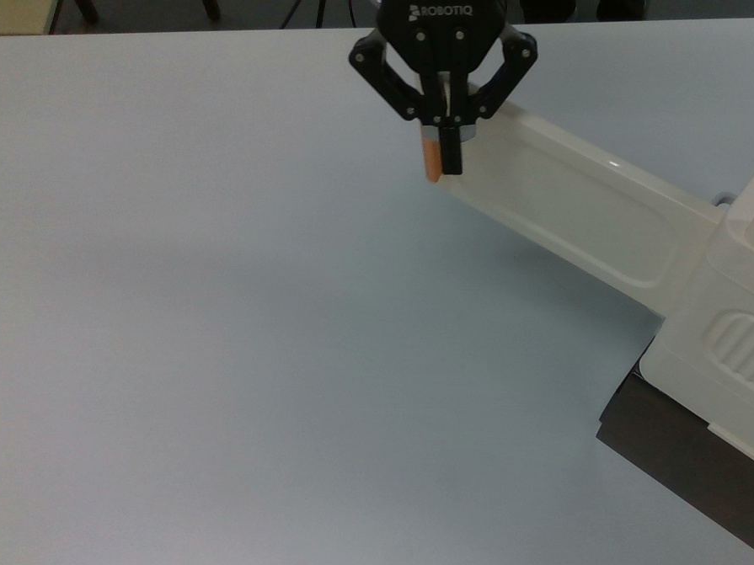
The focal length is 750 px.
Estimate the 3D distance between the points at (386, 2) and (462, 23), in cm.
5.1
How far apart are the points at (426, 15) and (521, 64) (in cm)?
6.8
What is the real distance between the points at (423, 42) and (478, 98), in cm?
5.7
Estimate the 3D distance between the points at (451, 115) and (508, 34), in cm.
6.6
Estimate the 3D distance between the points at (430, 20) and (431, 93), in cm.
4.6
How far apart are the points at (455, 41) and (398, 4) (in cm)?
4.2
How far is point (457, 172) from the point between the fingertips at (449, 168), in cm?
1.3
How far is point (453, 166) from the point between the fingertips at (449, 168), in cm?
1.4
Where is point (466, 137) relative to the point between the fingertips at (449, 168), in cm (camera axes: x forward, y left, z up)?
-2.1, -1.3, 1.8
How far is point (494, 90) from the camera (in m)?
0.508
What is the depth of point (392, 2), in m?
0.481
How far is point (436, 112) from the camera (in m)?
0.518
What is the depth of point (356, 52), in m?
0.496
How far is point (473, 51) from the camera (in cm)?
49.5
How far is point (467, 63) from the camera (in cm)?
49.3
